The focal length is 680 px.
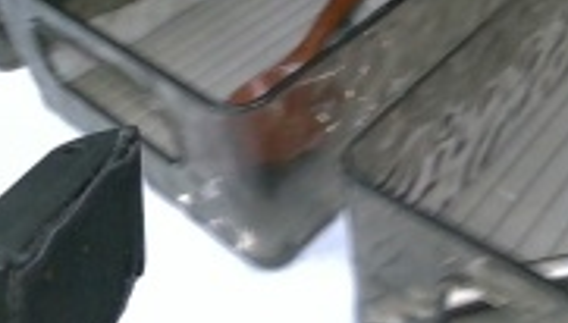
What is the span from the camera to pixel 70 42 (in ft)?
0.777

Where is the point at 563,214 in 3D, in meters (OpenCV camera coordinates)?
(0.101, 0.019, 0.242)

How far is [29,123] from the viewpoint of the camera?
30.6 centimetres

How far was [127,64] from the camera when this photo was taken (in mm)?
210

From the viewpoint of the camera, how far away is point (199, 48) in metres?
0.332

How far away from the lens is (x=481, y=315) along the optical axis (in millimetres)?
171

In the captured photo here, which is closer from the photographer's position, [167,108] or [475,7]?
[167,108]

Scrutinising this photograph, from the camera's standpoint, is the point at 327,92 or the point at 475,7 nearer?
the point at 327,92

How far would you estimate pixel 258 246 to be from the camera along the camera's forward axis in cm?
23.0

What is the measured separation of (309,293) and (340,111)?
0.202ft

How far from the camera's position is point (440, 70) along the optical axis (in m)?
0.193

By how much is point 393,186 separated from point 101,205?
5.33 inches

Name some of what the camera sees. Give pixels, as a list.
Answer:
- red-brown spoon (312, 48)

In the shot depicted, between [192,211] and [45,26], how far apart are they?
8.6 cm

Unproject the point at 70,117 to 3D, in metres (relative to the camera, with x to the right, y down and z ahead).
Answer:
(-0.089, -0.019, 0.292)

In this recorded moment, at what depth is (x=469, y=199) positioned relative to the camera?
0.252 meters

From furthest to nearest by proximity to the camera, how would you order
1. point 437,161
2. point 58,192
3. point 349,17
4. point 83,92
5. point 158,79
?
1. point 349,17
2. point 83,92
3. point 437,161
4. point 158,79
5. point 58,192
